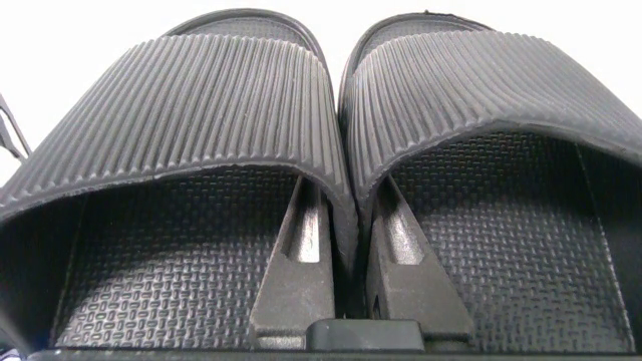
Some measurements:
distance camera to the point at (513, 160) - 4.6 inches
